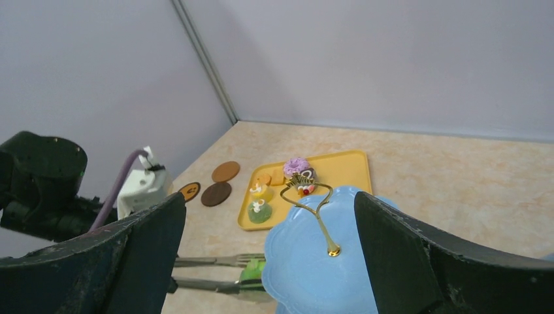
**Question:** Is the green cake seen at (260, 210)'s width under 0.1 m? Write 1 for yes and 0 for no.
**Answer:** 1

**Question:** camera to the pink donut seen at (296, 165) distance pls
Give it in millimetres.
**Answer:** 711 mm

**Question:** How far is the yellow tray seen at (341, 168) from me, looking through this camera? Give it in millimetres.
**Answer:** 695 mm

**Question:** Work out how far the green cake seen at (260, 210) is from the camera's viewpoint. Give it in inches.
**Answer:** 24.9 in

